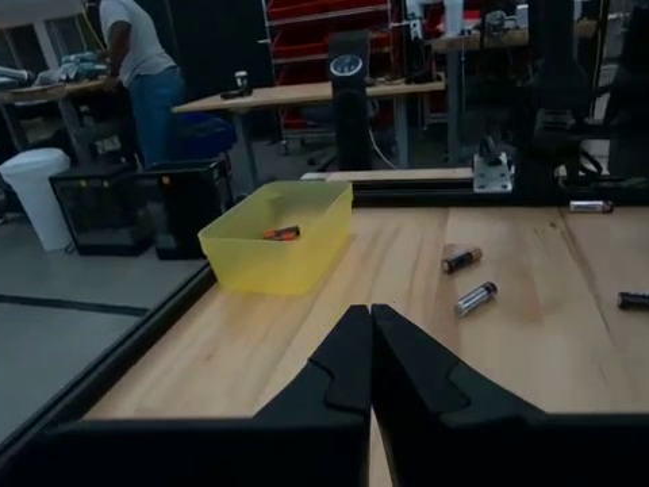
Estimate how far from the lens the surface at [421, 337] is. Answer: 8.3 centimetres
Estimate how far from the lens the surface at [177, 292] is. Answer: 45.7 centimetres
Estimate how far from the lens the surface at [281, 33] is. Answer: 382.7 centimetres
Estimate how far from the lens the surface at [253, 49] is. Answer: 401.6 centimetres
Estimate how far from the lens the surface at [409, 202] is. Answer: 63.4 centimetres
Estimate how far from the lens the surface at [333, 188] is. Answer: 56.7 centimetres
